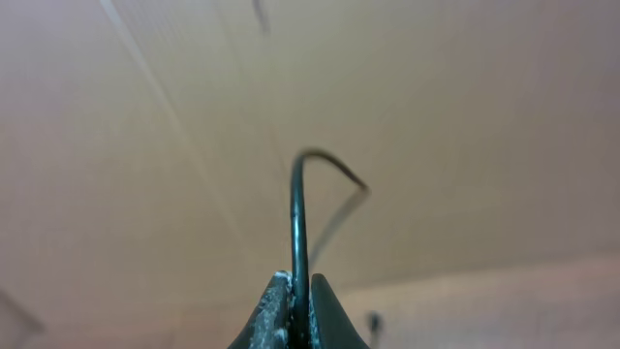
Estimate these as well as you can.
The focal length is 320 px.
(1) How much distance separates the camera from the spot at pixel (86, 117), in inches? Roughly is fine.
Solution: 20
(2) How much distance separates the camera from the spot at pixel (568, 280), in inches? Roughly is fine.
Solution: 21
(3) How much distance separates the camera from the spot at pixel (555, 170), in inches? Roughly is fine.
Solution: 19
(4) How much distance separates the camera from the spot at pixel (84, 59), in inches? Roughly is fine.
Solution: 18
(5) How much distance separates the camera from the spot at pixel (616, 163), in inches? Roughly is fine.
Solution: 18
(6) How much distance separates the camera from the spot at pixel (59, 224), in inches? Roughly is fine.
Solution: 25
